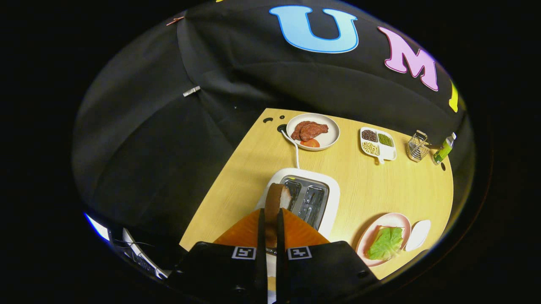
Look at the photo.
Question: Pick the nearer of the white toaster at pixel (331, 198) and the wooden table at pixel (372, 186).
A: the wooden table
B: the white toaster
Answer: B

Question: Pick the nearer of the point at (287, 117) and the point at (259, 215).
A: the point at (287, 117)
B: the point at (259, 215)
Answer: B

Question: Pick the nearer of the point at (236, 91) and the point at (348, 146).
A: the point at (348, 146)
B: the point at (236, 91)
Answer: A

